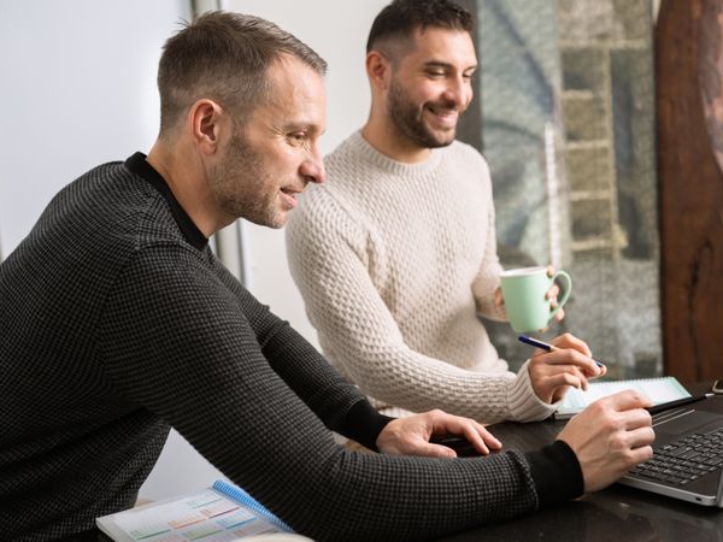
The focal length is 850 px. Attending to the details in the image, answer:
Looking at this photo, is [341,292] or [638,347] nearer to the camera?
[341,292]

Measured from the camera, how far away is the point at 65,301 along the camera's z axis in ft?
3.36

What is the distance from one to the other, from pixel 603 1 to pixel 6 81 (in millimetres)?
1866

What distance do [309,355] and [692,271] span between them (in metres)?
1.74

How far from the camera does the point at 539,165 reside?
294 centimetres

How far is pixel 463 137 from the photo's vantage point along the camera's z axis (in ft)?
9.73

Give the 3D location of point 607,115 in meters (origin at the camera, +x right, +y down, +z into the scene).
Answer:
(0.83, -0.53, 2.86)

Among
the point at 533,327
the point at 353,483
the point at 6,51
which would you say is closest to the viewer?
the point at 353,483

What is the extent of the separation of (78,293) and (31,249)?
0.15 m

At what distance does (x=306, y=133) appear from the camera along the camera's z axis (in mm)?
1199

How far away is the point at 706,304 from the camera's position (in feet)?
8.81

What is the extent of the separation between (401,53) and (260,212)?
0.84 metres

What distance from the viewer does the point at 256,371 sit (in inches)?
37.6

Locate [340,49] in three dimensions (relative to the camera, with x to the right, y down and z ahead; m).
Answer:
(-0.07, -0.71, 2.74)

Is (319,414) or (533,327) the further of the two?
(533,327)

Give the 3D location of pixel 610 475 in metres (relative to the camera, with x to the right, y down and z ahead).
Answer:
(0.29, 0.24, 0.99)

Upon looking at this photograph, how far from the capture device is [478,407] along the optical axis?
1.45 meters

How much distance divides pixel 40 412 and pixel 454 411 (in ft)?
2.33

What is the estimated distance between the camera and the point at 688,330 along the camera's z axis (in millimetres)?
2755

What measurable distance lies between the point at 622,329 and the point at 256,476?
7.26 feet

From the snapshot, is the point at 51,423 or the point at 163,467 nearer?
the point at 51,423

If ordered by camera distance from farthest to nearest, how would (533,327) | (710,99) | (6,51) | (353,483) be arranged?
(710,99), (6,51), (533,327), (353,483)

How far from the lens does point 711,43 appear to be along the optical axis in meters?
2.54
